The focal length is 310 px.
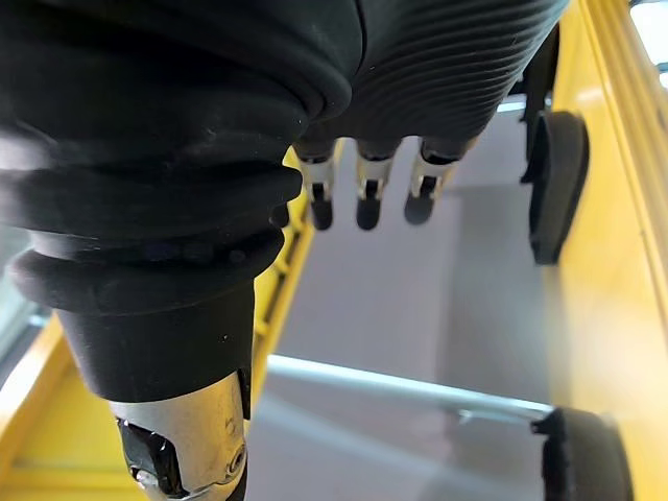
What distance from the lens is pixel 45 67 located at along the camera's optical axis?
0.038 meters

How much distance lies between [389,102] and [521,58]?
0.031 metres

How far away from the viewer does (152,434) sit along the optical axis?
2.73 inches

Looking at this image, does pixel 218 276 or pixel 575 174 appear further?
pixel 575 174

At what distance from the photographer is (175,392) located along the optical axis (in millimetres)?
68

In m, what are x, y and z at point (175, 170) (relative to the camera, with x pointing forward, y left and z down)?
(0.050, 0.024, -0.015)

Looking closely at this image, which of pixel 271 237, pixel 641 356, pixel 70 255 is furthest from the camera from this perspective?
pixel 641 356

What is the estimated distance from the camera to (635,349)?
22.4 centimetres

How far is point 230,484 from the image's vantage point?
8.9cm

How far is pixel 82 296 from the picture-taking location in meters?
0.054

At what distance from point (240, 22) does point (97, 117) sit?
0.023 meters

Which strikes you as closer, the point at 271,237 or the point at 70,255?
the point at 70,255

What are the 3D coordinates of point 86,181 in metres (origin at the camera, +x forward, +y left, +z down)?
(0.045, 0.034, -0.012)

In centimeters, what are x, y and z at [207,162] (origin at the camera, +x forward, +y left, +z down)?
(5.4, 2.0, -1.7)

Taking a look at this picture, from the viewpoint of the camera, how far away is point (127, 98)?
0.042 meters

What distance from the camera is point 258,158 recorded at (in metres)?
0.064

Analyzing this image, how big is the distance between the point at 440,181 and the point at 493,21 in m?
0.096

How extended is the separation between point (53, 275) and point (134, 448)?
4.3 cm

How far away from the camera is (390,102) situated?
0.286 feet

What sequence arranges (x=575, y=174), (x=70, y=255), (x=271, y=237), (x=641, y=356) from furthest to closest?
(x=575, y=174)
(x=641, y=356)
(x=271, y=237)
(x=70, y=255)

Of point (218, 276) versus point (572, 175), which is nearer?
point (218, 276)

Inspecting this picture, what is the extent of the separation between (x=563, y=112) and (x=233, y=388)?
489 mm

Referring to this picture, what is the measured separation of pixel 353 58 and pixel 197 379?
2.92 inches
